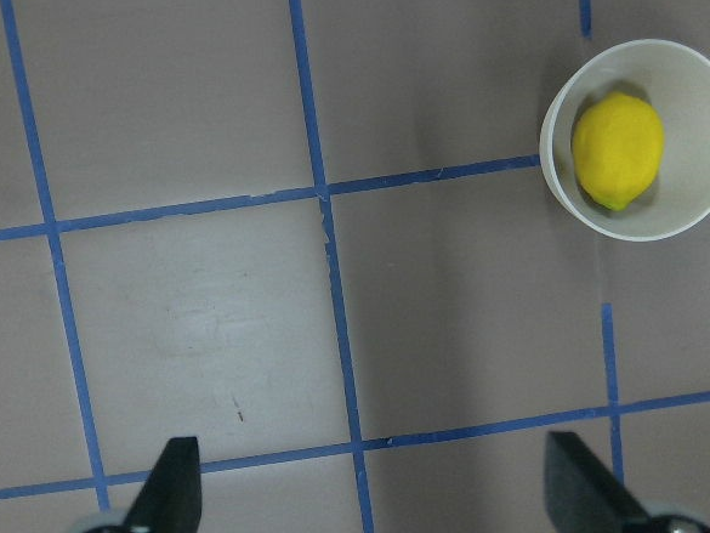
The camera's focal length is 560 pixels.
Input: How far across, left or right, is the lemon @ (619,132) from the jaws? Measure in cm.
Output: Roughly 21.4 centimetres right.
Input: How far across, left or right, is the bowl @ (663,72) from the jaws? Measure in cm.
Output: Roughly 25.6 centimetres right.
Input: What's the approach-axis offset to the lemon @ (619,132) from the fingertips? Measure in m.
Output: The lemon @ (619,132) is 0.293 metres ahead.
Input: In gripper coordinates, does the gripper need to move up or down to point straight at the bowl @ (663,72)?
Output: Move up.
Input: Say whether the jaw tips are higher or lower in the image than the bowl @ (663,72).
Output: The jaw tips are lower in the image.
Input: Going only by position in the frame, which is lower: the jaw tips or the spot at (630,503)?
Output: In the frame, the spot at (630,503) appears lower than the jaw tips.
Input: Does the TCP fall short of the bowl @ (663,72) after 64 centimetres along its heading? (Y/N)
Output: N
